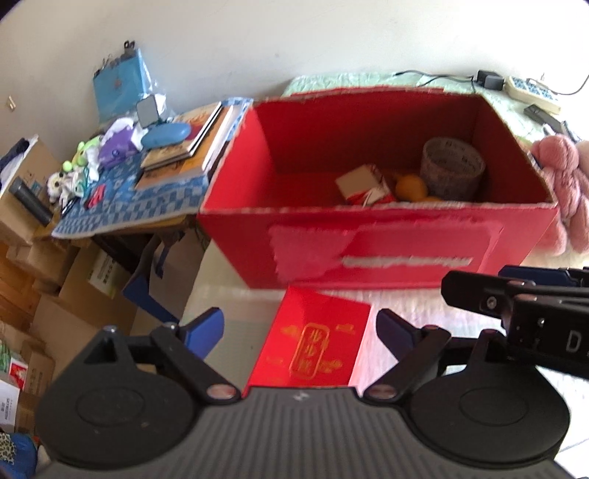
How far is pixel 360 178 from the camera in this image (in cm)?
31.9

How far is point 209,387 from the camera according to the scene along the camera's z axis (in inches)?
2.37

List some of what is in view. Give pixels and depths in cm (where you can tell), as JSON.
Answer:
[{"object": "red box", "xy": [375, 254], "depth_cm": 21.4}, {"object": "tape roll", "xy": [452, 168]}, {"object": "red envelope", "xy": [313, 349], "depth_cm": 21.2}]

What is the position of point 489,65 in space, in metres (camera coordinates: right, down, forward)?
(0.481, -0.463, 0.467)

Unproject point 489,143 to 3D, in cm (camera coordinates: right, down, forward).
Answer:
(21.7, -11.8, 25.0)

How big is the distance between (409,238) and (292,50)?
62.3cm

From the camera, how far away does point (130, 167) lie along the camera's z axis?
1.976 feet

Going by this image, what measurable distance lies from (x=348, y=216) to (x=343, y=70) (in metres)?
0.60

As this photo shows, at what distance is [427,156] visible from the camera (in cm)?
28.6

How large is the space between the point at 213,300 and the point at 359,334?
0.581 ft

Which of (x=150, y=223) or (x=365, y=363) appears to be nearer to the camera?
(x=365, y=363)

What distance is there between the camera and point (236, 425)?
0.05 meters

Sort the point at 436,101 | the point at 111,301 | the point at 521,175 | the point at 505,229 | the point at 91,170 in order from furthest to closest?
the point at 111,301 > the point at 91,170 > the point at 436,101 > the point at 521,175 > the point at 505,229

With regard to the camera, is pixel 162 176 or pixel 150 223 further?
pixel 162 176

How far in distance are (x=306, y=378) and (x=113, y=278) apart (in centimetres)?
125.3

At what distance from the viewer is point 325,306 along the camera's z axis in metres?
0.23

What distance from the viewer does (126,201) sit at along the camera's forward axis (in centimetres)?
47.7

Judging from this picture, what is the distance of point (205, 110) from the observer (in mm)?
573
